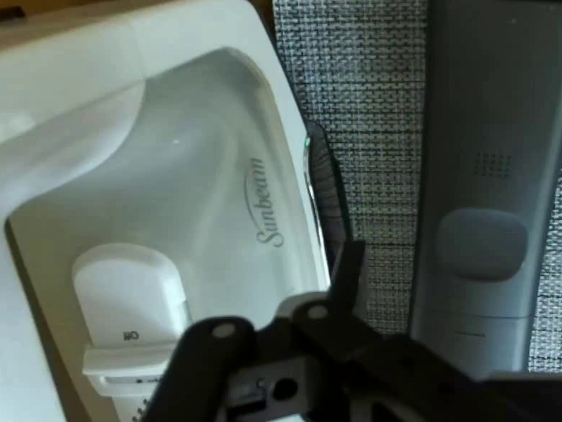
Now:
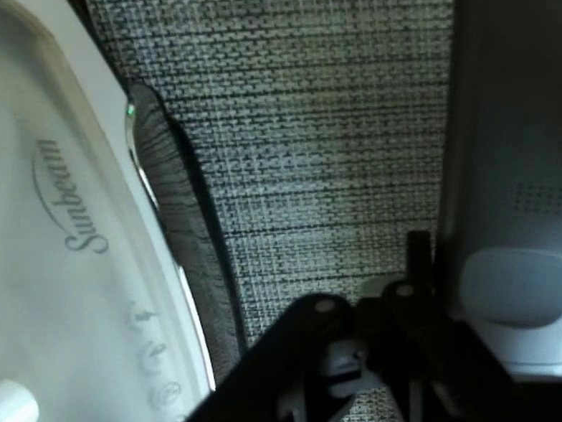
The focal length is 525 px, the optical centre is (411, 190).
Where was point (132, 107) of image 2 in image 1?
[309, 139]
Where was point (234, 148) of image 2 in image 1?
[368, 174]
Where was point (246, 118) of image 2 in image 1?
[382, 151]
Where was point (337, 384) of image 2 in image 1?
on the gripper
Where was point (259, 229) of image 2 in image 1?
[379, 243]
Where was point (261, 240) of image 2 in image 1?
[379, 252]
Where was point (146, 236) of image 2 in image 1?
[306, 234]
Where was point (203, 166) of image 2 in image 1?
[344, 186]
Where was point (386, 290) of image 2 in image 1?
on the gripper
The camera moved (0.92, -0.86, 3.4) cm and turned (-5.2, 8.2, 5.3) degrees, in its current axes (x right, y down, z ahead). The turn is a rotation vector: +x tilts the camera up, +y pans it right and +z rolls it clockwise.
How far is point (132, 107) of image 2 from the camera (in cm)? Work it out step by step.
Match in image 1: (309, 139)
Lens distortion: small
Corrected for the turn = (309, 139) rotated by (5.2, -8.2, -5.3) degrees = (220, 101)
Parallax in x = 220 - 132 = 88 px
Pixels from centre = 220 - 411 = -191 px
Depth = (focal length * move right - pixels from centre * move ahead) / parallax = (525 * 0.92 - (-191) * 3.4) / 88 = (483 - (-649.4)) / 88 = 1132.4 / 88 = 12.9 cm
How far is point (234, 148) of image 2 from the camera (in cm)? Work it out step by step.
Match in image 1: (368, 174)
Lens distortion: small
Corrected for the turn = (368, 174) rotated by (5.2, -8.2, -5.3) degrees = (287, 133)
Parallax in x = 287 - 234 = 53 px
Pixels from centre = 287 - 411 = -124 px
Depth = (focal length * move right - pixels from centre * move ahead) / parallax = (525 * 0.92 - (-124) * 3.4) / 53 = (483 - (-421.6)) / 53 = 904.6 / 53 = 17.1 cm
